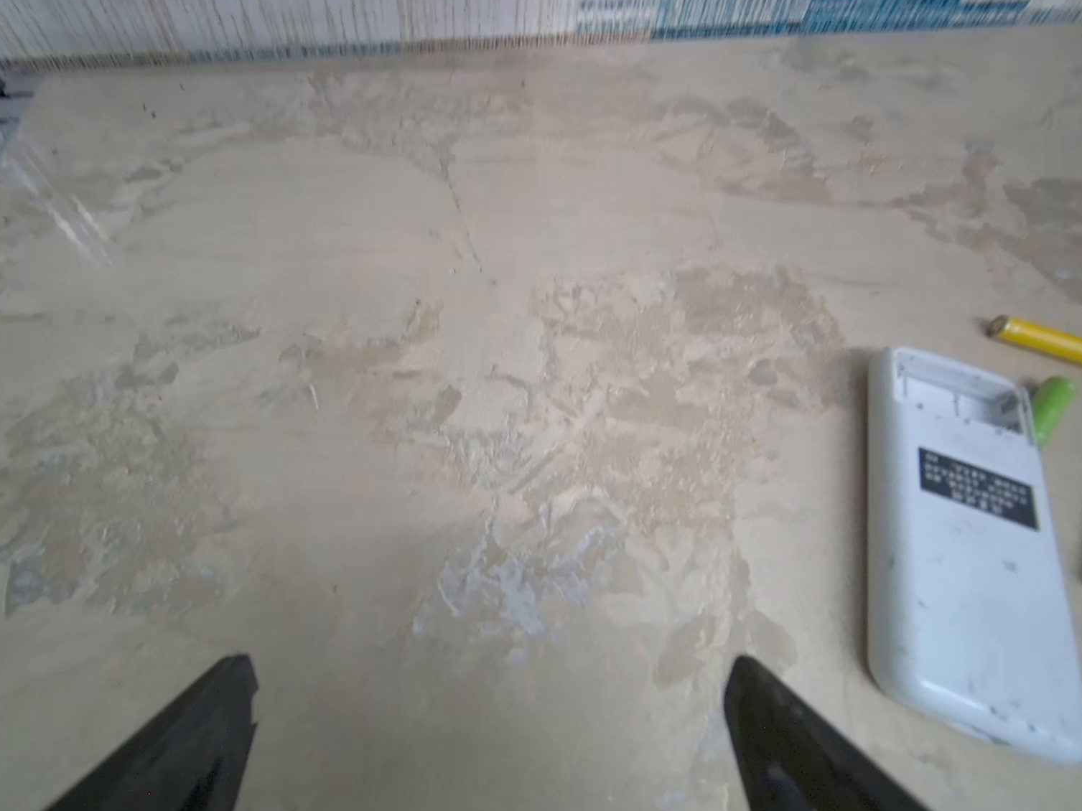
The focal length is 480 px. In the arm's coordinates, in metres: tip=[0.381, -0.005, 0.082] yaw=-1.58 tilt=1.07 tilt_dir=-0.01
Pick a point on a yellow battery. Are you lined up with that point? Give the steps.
Yellow battery: at (1050, 341)
Spot straight below the gripper: (478, 715)
Offset right in the image ≈ 0.256 m
Offset up in the image ≈ 0.132 m
Image right, in the arm's axes = (cos(yaw), sin(yaw)) = (cos(-1.58), sin(-1.58)) = (-0.009, -1.000)
Image up, in the arm's axes = (-sin(yaw), cos(yaw)) = (1.000, -0.009)
Move = offset right × image right + offset up × image up = 0.256 × (-0.009, -1.000) + 0.132 × (1.000, -0.009) = (0.130, -0.257) m
Goal = tip + move = (0.381, -0.005) + (0.130, -0.257) = (0.511, -0.262) m
Distance to move = √(0.130² + (-0.257)²) = 0.288 m
Lined up (within 0.02 m)? 0.288 ≥ 0.02, so no
